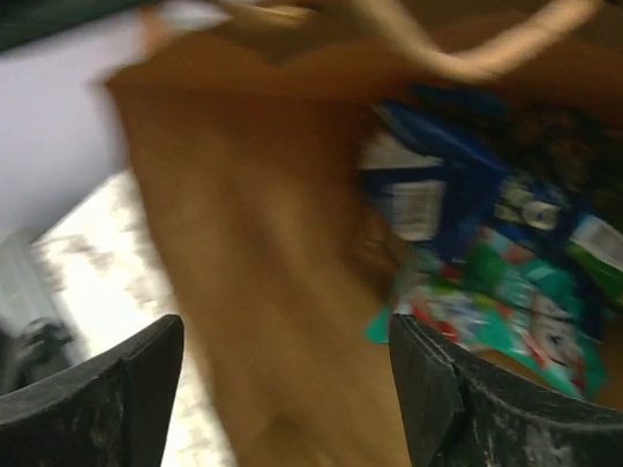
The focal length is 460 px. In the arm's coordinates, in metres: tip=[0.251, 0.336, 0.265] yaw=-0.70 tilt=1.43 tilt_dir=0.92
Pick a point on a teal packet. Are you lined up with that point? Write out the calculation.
Teal packet: pixel (512, 317)
Spot straight below the gripper: (374, 423)
Error right in the image ≈ 0.094 m
Error up in the image ≈ 0.059 m
Image right, in the arm's axes = (cos(yaw), sin(yaw)) = (cos(-0.70), sin(-0.70)) = (0.765, -0.644)
Image up, in the arm's axes = (-sin(yaw), cos(yaw)) = (0.644, 0.765)
Move = error right * image right + error up * image up = 0.094 * (0.765, -0.644) + 0.059 * (0.644, 0.765) = (0.110, -0.015) m
Goal = tip + move = (0.251, 0.336) + (0.110, -0.015) = (0.361, 0.321) m
Distance to move = sqrt(0.110^2 + (-0.015)^2) = 0.111 m
Lined up (within 0.02 m)? 0.111 >= 0.02, so no
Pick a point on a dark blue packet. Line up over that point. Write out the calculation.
Dark blue packet: pixel (455, 185)
Spot straight below the gripper: (374, 423)
Error right in the image ≈ 0.072 m
Error up in the image ≈ 0.123 m
Image right, in the arm's axes = (cos(yaw), sin(yaw)) = (cos(-0.70), sin(-0.70)) = (0.765, -0.644)
Image up, in the arm's axes = (-sin(yaw), cos(yaw)) = (0.644, 0.765)
Move = error right * image right + error up * image up = 0.072 * (0.765, -0.644) + 0.123 * (0.644, 0.765) = (0.134, 0.048) m
Goal = tip + move = (0.251, 0.336) + (0.134, 0.048) = (0.385, 0.384) m
Distance to move = sqrt(0.134^2 + 0.048^2) = 0.142 m
Already lined up (within 0.02 m)? 0.142 >= 0.02, so no
